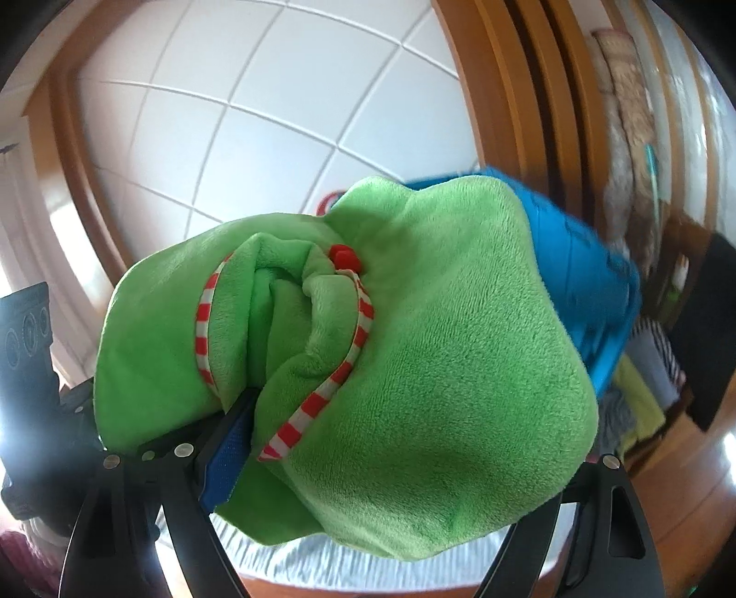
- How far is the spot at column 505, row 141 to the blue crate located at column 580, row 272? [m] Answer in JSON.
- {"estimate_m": 0.639}
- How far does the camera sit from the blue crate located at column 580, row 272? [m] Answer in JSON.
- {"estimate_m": 0.261}
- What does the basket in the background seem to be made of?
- Plastic
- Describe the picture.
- A black gripper holds a soft green plush item with red and white striped trim in a room with wood trim and a blue basket behind it.
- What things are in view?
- Green plush item, blue basket, black gripper, folded fabrics, curtain
